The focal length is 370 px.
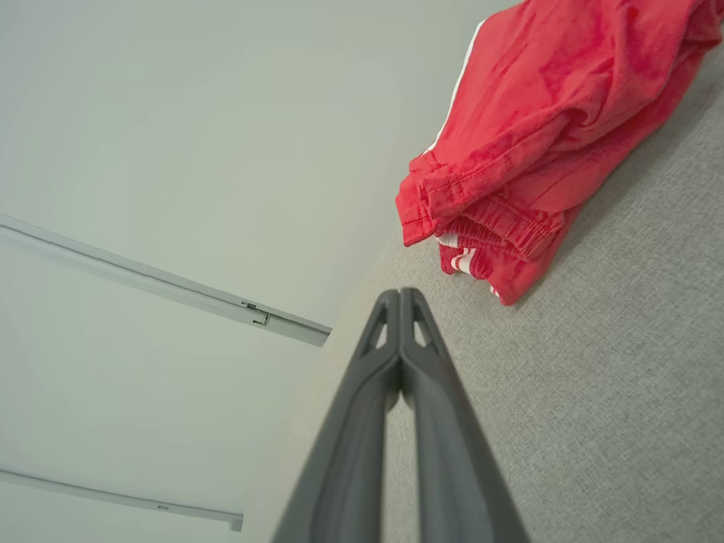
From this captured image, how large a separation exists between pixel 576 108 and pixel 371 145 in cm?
60.3

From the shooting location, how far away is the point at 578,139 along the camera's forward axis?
0.482 feet

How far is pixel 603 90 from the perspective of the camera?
0.435ft

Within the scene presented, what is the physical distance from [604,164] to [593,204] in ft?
0.08

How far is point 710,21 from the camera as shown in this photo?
0.13 m

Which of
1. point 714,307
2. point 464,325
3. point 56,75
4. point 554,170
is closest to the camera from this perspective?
point 714,307

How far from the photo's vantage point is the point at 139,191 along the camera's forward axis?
2.234ft

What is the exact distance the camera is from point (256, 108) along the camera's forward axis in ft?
2.12

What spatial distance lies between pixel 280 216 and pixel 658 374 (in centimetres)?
68.6

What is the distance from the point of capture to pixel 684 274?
13.4 centimetres

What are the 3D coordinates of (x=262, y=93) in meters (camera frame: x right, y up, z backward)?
(-0.167, 0.302, -0.636)

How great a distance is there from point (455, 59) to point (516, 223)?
1.917 ft

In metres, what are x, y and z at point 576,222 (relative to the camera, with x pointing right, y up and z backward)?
(0.108, 0.025, -0.180)

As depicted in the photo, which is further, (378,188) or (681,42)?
(378,188)

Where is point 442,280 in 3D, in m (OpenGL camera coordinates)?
(0.059, -0.007, -0.268)

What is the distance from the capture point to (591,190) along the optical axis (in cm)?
16.5

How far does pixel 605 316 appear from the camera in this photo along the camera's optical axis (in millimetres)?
157

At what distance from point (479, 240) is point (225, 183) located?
0.60m

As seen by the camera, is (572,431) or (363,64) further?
(363,64)

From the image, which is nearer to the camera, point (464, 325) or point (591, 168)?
point (591, 168)

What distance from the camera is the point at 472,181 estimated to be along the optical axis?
163mm

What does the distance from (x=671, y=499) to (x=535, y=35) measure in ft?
0.65

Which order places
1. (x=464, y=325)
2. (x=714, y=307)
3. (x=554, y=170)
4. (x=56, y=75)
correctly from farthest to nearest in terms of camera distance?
(x=56, y=75) > (x=464, y=325) > (x=554, y=170) > (x=714, y=307)
